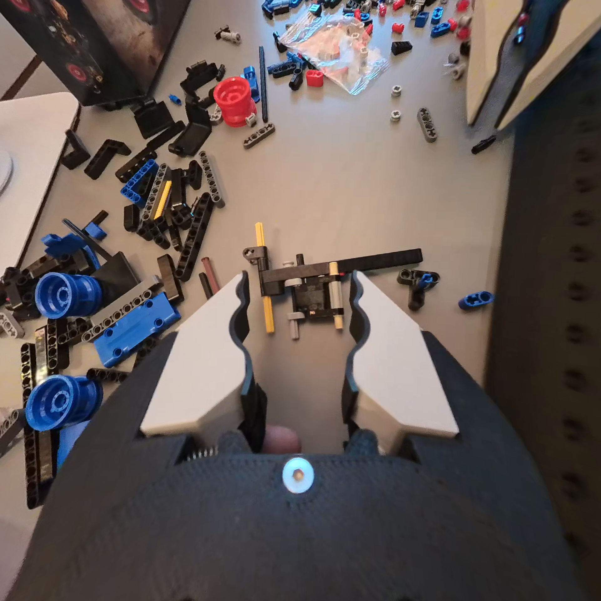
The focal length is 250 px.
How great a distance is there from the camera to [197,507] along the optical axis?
0.148 feet

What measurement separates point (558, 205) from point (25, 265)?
1.237 feet

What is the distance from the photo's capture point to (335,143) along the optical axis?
20.0cm

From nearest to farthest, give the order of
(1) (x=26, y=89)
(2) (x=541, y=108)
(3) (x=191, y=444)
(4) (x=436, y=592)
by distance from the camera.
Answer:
(4) (x=436, y=592) → (3) (x=191, y=444) → (2) (x=541, y=108) → (1) (x=26, y=89)

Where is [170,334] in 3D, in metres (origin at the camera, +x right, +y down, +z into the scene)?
(-0.046, 0.012, 0.090)

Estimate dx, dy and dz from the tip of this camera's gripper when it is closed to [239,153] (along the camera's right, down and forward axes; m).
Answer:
(-0.051, -0.108, 0.060)

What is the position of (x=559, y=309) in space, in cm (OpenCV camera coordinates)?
(12.7, 0.5, 12.3)

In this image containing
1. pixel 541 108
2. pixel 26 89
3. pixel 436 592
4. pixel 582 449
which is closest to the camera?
pixel 436 592

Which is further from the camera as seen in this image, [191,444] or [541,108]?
[541,108]

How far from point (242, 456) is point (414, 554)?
3.3 cm

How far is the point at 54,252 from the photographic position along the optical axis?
0.191 m

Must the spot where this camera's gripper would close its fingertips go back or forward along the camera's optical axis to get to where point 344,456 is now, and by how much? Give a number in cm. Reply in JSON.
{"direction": "back", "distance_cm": 9.9}

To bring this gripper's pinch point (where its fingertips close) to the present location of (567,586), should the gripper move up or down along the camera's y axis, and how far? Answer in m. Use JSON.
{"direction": "down", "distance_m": 0.061}

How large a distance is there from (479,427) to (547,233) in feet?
0.442

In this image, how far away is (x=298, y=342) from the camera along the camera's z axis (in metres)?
0.157

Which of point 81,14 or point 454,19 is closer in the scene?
point 81,14

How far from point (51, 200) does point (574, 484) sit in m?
0.393

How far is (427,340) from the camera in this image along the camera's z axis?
87 millimetres

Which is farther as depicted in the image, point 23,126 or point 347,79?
point 23,126

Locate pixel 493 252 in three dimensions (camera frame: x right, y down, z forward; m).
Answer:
(0.119, -0.030, 0.156)

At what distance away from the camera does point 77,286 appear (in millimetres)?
167

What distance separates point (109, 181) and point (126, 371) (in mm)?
173

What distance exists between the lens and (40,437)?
6.09 inches

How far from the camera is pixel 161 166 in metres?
0.209

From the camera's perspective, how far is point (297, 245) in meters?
0.177

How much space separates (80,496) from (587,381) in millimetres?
182

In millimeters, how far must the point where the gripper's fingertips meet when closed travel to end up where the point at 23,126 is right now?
346
